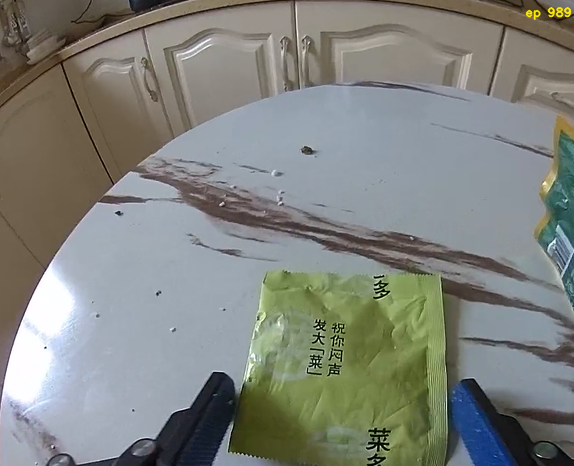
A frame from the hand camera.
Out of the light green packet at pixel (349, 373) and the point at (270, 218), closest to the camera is the light green packet at pixel (349, 373).
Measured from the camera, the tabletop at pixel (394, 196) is 187 mm away.
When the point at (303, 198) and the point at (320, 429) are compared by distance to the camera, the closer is the point at (320, 429).
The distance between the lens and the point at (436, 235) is 163 mm.
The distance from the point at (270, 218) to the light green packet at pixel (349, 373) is 97 mm.
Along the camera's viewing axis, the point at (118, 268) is 174 mm out.
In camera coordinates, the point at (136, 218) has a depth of 202 mm.
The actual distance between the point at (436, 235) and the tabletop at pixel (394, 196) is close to 36 mm.
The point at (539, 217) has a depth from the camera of 167 mm.
